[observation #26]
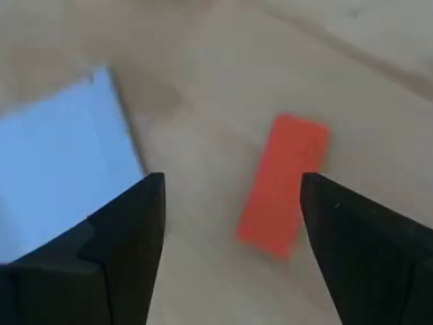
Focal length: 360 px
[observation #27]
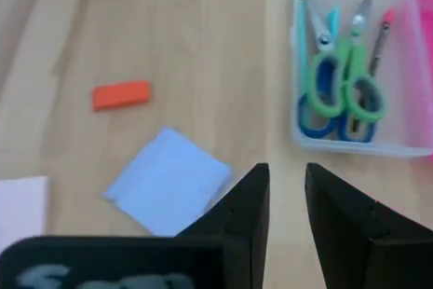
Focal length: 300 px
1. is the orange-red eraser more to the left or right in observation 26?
right
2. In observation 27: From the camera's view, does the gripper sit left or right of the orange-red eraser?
right
